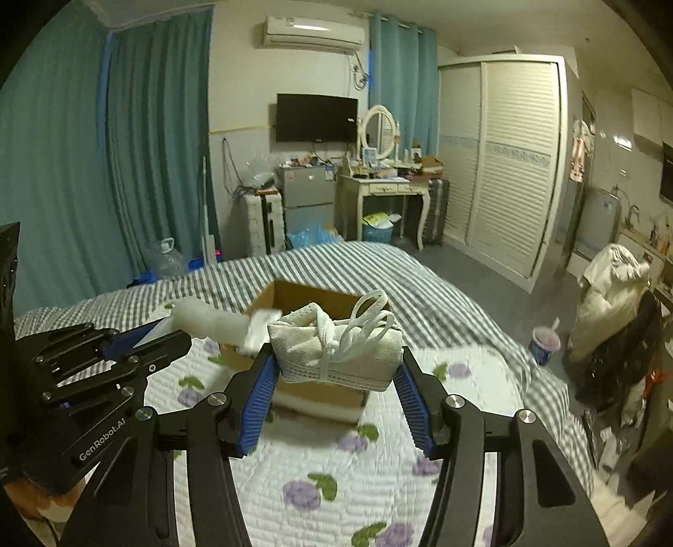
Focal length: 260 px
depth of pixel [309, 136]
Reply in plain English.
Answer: About 1.93 m from the camera.
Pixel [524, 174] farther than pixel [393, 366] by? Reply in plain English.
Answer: Around 1.47 m, I think.
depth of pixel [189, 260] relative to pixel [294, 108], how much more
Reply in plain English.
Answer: 0.31 m behind.
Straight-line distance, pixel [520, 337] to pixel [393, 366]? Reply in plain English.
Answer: It's about 1.75 m.
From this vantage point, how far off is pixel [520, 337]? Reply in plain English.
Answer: About 1.35 m from the camera.
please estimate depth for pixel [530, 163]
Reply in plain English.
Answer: It's 1.48 m away.
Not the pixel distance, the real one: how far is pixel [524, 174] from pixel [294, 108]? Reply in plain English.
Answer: Estimated: 1.95 m.
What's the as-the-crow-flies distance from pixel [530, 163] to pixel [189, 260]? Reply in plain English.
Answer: Around 3.01 m, point to point.
